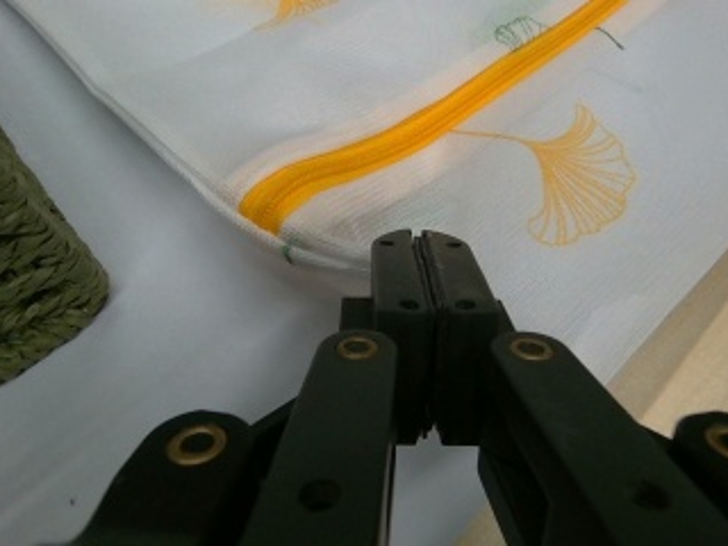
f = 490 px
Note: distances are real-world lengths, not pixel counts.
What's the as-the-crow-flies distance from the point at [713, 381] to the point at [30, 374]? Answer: approx. 7.2 inches
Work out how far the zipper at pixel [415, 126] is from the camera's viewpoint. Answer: approx. 6.3 inches
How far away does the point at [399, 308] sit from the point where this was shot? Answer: approx. 3.2 inches
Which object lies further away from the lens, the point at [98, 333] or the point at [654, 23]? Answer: the point at [654, 23]
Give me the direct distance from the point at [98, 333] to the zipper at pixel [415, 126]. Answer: approx. 4.3 inches
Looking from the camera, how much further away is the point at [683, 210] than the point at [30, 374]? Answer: approx. 1.7 inches
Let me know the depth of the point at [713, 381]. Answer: approx. 5.5 inches
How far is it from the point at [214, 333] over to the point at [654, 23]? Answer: approx. 8.2 inches
